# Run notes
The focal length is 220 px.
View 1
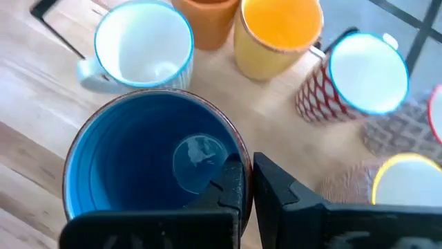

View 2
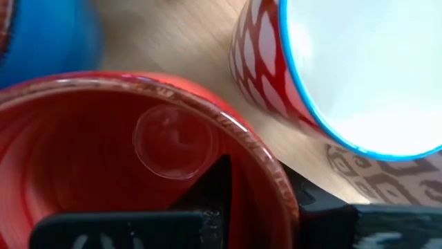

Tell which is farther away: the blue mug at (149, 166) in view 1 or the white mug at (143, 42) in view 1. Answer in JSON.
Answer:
{"estimate": "white mug"}
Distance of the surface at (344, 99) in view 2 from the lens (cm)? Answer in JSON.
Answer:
{"estimate_cm": 6.1}
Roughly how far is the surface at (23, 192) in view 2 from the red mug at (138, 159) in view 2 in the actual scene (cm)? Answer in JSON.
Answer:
{"estimate_cm": 6.0}
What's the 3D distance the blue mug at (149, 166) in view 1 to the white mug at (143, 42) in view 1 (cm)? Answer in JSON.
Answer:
{"estimate_cm": 13.0}
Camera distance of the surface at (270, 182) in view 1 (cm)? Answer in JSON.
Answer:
{"estimate_cm": 7.4}
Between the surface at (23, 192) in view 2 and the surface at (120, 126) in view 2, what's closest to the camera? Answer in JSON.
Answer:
{"estimate": "surface at (23, 192) in view 2"}
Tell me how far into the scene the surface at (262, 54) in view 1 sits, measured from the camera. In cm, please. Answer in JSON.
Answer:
{"estimate_cm": 22.7}
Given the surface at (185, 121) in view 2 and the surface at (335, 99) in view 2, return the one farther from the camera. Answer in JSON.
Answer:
{"estimate": "surface at (185, 121) in view 2"}
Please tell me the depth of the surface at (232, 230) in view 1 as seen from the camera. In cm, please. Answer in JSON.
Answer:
{"estimate_cm": 3.5}
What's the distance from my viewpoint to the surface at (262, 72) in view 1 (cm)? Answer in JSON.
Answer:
{"estimate_cm": 27.2}
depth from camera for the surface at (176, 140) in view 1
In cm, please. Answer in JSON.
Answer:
{"estimate_cm": 15.4}
